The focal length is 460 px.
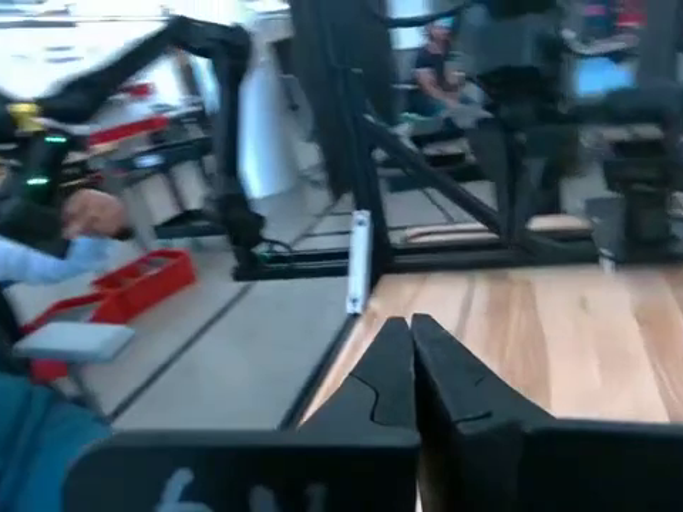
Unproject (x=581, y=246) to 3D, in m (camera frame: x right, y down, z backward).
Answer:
(0.335, -0.013, -0.632)

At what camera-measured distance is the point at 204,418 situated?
2117 millimetres

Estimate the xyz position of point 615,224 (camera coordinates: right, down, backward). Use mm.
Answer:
(362, -42, -596)

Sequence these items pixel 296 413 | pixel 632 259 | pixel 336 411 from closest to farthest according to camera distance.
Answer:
pixel 336 411 → pixel 296 413 → pixel 632 259

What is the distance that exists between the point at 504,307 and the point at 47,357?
783 millimetres

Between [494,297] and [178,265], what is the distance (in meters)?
3.323

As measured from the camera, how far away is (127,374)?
2646 mm

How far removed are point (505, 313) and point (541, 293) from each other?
0.063 m

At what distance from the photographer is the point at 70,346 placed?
816mm

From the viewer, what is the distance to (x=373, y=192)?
67.8 centimetres

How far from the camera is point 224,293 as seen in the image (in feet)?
11.250

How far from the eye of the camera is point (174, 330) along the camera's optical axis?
3.049 metres

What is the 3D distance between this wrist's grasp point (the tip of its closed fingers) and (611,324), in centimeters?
49.3

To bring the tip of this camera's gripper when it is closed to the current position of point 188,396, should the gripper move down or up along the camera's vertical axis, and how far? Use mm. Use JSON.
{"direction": "down", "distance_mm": 678}

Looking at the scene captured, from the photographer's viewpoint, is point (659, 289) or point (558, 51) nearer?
point (558, 51)

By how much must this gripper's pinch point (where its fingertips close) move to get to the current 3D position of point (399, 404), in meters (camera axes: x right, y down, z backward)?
(-0.005, 0.003, 0.039)

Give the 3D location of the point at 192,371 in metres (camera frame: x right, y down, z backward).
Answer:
(-0.802, 0.627, -2.508)

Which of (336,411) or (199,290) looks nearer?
(336,411)

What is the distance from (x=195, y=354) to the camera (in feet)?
8.798

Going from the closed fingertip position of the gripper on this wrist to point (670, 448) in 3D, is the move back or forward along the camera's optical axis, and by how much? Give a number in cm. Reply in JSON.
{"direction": "back", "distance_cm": 7.5}

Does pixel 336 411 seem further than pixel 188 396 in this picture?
No

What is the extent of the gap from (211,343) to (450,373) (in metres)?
2.851

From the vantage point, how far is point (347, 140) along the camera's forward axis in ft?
2.110

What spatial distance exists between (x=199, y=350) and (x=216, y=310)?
1.662ft

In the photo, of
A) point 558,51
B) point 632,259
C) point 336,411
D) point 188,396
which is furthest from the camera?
point 188,396

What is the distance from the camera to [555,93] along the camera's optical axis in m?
0.333

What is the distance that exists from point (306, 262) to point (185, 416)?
169.0cm
